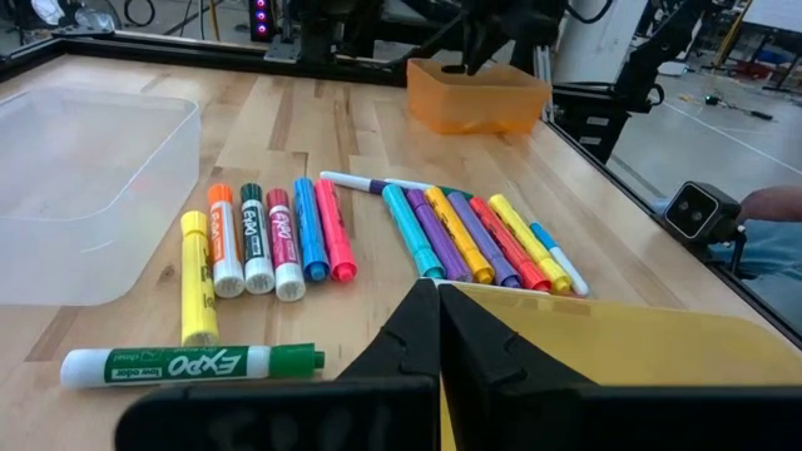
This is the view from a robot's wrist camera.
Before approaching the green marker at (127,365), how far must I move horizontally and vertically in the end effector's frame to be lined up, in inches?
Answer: left by 5.7 and down by 2.9
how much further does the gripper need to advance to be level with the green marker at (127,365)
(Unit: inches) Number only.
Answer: 2.5
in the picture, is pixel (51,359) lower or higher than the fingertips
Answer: lower
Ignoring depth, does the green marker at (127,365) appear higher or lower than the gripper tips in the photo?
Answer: lower
